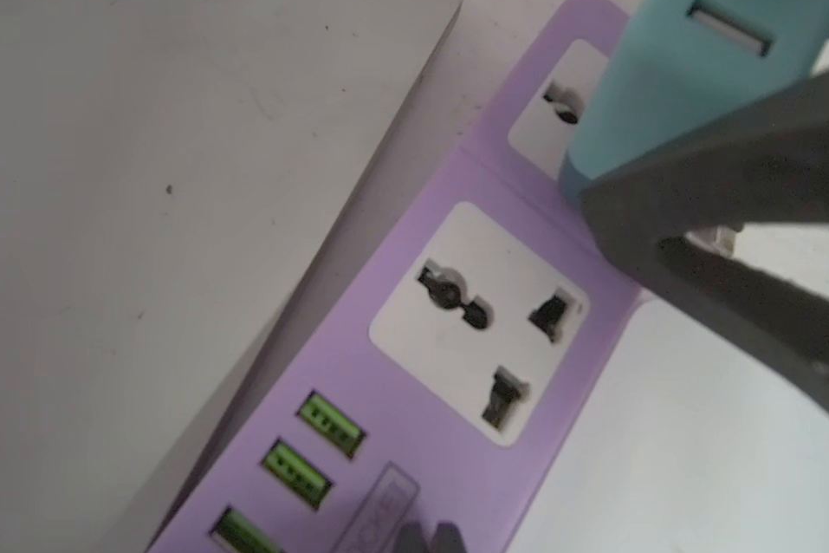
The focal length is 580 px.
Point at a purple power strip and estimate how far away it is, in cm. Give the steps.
Position in the image: (424, 472)
Opposite edges: (328, 314), (542, 477)
Apparent size = sqrt((542 - 328)^2 + (477 - 314)^2) = 269 px
Real size ≈ 4.6 cm
Depth = focal length * real size / apparent size = 580 * 4.6 / 269 = 9.9 cm
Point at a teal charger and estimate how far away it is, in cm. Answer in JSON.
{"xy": [730, 29], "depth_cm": 9.2}
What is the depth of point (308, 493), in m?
0.10
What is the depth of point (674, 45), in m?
0.09
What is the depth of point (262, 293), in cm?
12.9
